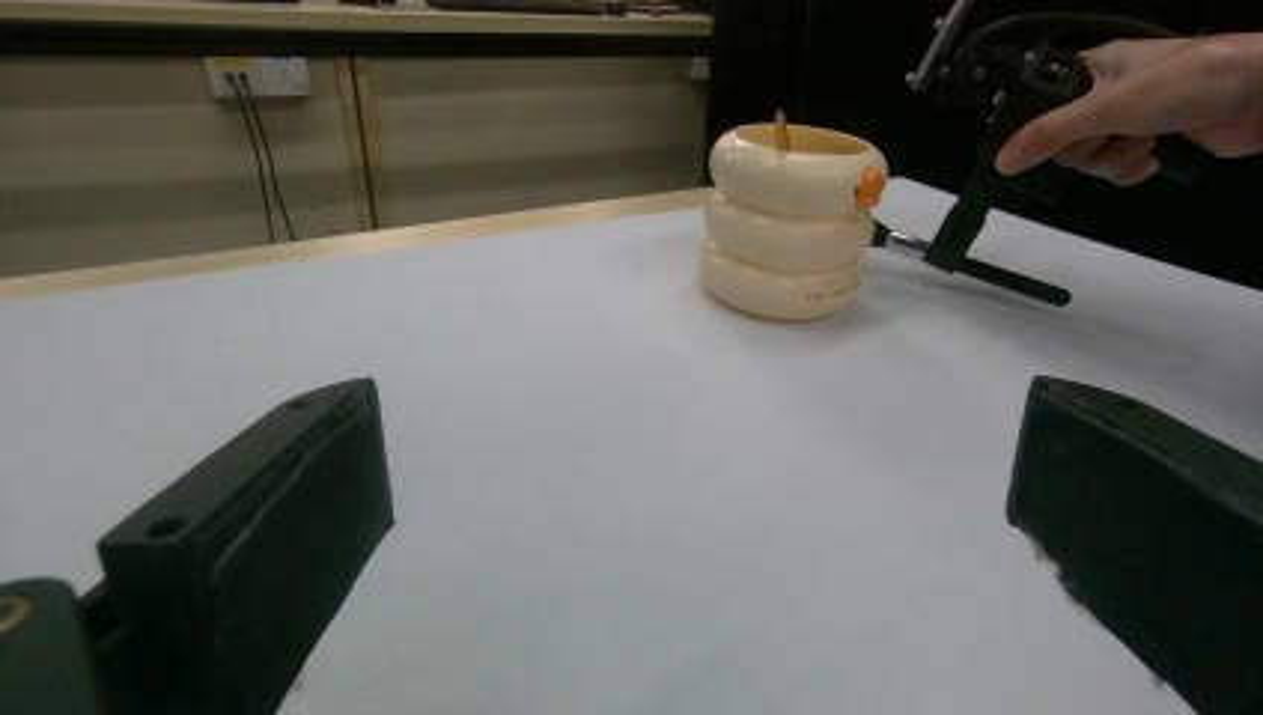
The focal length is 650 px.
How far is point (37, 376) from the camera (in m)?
0.292
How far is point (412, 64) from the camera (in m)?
1.432
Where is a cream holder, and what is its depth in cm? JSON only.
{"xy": [790, 201], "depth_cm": 34.9}
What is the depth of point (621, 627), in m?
0.203
